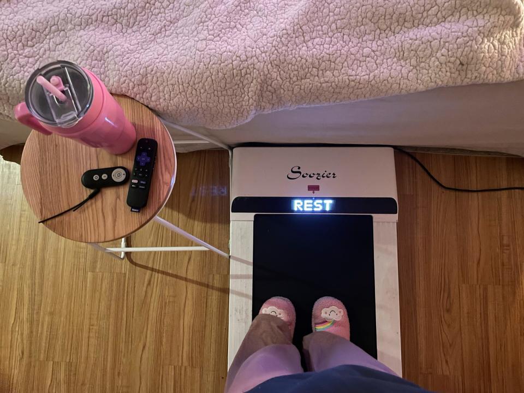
What's the camera's distance to the pink straw at pixel column 52, row 86?
=> Around 82.7 cm
What's the camera's distance to point column 146, row 309?
=> Around 140.3 cm
What's the camera's distance to the smiley face slipper at pixel column 330, row 317?
=> Around 120.7 cm
What's the camera's distance to the black remote control at pixel column 142, row 173?
=> Around 93.4 cm
What's the camera's distance to the clear plastic lid at pixel column 70, row 90?
=> Around 86.4 cm
What's the camera's distance to point column 359, row 38?
=> Around 96.3 cm
